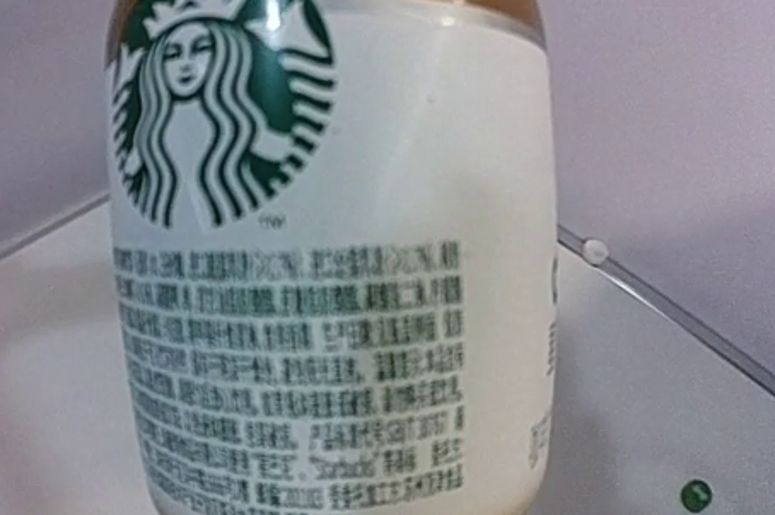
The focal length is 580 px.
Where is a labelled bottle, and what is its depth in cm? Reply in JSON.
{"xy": [332, 145], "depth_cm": 4.5}
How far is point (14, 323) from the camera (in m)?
0.516
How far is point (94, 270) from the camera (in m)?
0.574
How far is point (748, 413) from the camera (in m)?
0.491
